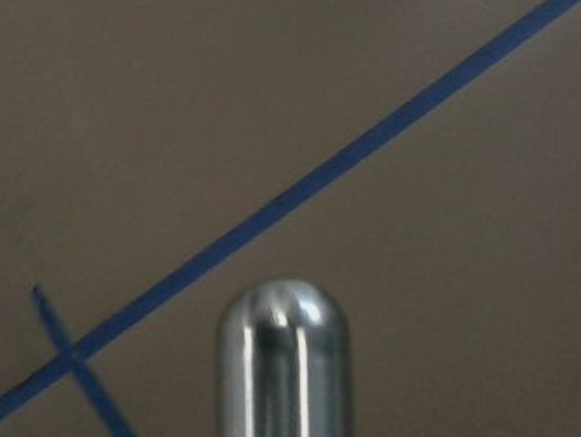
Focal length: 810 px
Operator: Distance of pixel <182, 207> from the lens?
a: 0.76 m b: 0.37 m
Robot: b
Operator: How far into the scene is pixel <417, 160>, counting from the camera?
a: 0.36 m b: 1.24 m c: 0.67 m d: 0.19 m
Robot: a
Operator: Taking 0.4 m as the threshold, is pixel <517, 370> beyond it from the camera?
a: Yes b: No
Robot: b
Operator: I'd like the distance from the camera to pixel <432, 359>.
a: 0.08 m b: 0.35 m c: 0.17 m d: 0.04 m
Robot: b
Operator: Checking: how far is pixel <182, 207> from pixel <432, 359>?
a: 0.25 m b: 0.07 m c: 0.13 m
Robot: c
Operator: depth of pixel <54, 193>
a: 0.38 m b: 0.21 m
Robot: a
